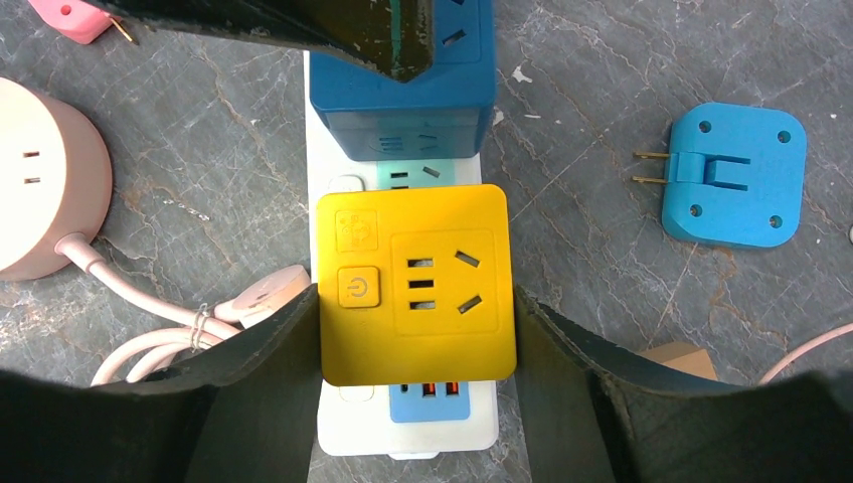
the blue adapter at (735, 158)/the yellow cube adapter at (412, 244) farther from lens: The blue adapter.
